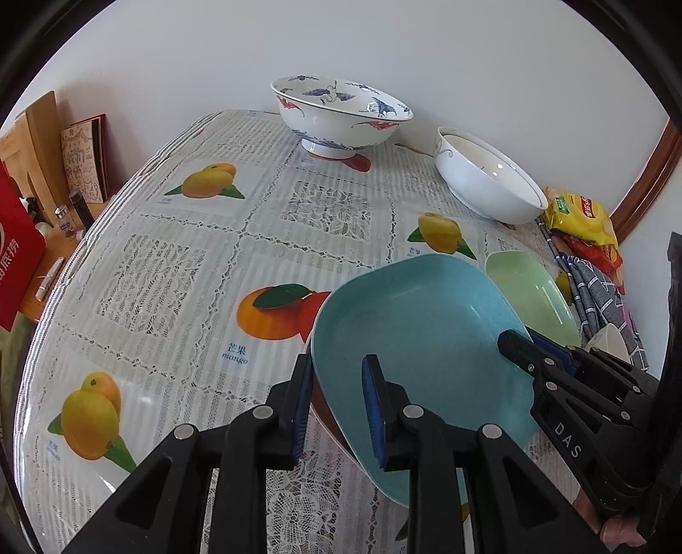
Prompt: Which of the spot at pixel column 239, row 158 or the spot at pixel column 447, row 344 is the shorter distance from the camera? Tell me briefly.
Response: The spot at pixel column 447, row 344 is nearer the lens.

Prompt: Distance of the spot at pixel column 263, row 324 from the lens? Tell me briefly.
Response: 0.168 m.

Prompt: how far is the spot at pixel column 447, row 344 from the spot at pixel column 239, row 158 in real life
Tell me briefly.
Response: I get 0.287 m.

